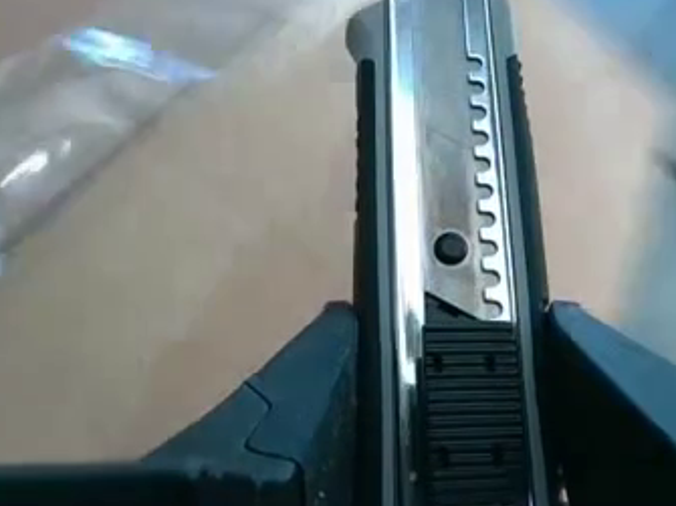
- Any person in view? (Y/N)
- N
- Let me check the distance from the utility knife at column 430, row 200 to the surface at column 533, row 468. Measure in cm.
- 4.2 centimetres
